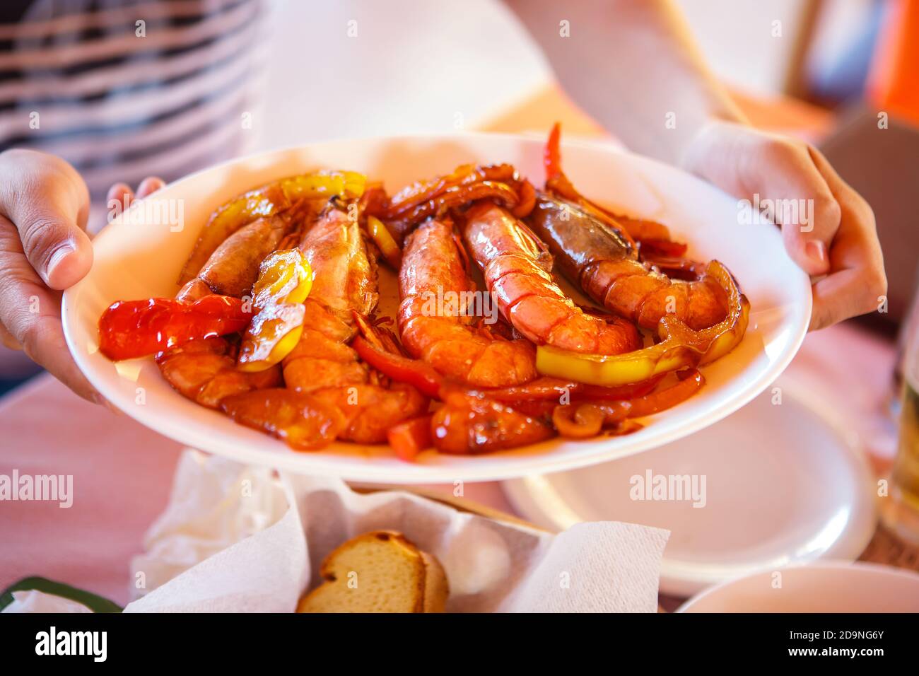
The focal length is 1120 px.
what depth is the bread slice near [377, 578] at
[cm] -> Close to 47.1 centimeters.
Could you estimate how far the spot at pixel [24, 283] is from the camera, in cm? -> The depth is 48.9 centimeters.
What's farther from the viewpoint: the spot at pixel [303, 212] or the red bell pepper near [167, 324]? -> The spot at pixel [303, 212] sits farther back.
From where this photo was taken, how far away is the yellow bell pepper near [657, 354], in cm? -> That's 45.2 centimeters.
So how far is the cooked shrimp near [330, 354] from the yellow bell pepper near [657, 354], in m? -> Just about 0.131 meters.
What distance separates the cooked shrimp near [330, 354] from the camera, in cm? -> That's 44.9 centimeters.
